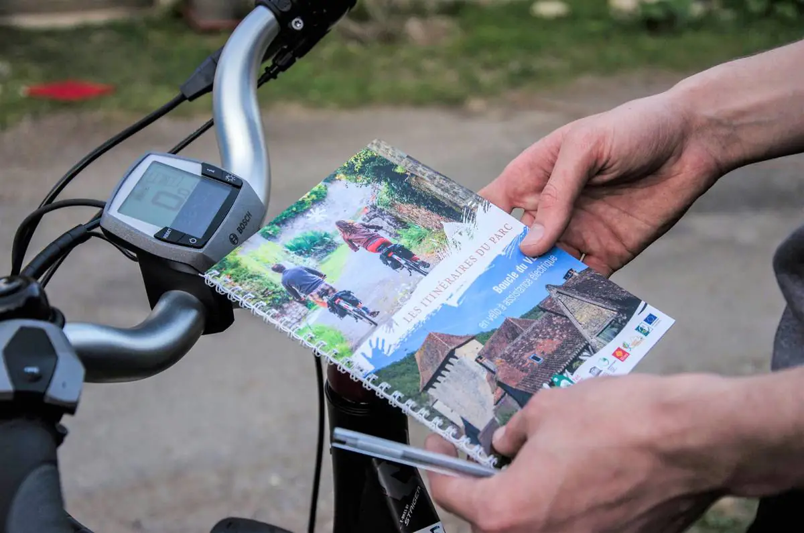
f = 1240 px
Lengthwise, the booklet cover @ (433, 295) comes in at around 21.1 cm.
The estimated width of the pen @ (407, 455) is 0.9 cm.
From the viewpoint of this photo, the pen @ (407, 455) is 58.8 cm away.
